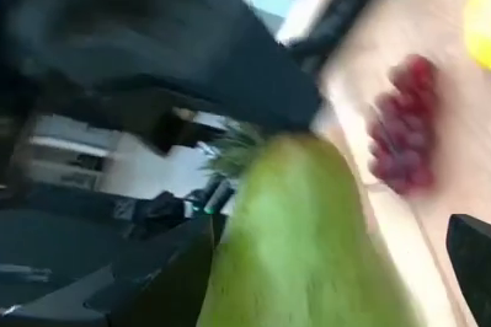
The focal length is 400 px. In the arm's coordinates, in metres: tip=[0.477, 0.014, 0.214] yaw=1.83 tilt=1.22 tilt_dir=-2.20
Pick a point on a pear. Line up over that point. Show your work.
Pear: at (308, 271)
Spot straight below the gripper: (329, 229)
Gap right in the picture ≈ -0.001 m
Gap up in the picture ≈ -0.012 m
Picture right, in the arm's axes = (cos(yaw), sin(yaw)) = (cos(1.83), sin(1.83)) = (-0.256, 0.967)
Picture up, in the arm's axes = (-sin(yaw), cos(yaw)) = (-0.967, -0.256)
Move = gap right × picture right + gap up × picture up = -0.001 × (-0.256, 0.967) + (-0.012) × (-0.967, -0.256) = (0.012, 0.002) m
New position = tip + move = (0.477, 0.014) + (0.012, 0.002) = (0.489, 0.016) m
Distance to move = √(0.012² + 0.002²) = 0.012 m
Lined up already (within 0.02 m)? 0.012 < 0.02, so yes
